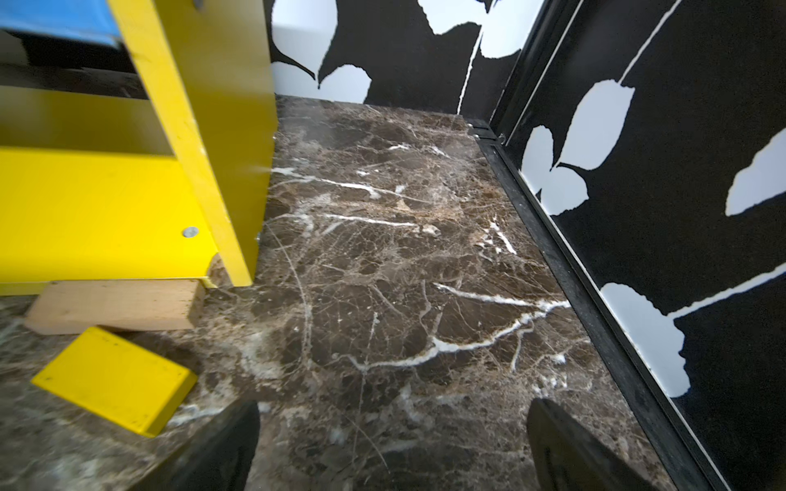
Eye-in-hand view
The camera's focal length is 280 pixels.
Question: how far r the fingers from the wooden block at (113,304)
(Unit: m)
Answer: About 0.167 metres straight-line.

